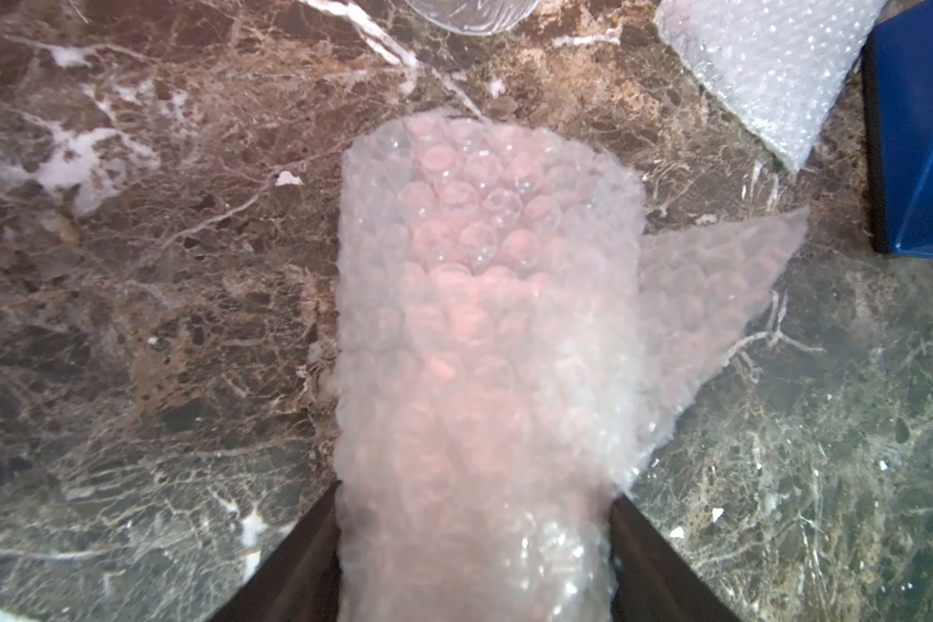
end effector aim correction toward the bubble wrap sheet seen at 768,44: Right 177 millimeters and up 117 millimeters.
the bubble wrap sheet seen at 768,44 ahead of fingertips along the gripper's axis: 190 millimeters.
